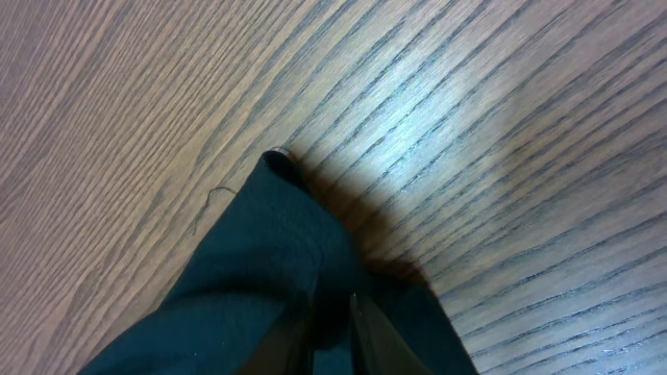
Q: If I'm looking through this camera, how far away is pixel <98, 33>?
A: 19.1cm
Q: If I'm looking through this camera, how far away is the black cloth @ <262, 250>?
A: 16.0cm
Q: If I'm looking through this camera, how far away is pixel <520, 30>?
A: 11.7cm
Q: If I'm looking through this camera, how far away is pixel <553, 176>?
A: 11.9cm
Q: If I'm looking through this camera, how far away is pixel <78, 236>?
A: 22.4cm
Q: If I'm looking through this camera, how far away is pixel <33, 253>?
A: 24.6cm
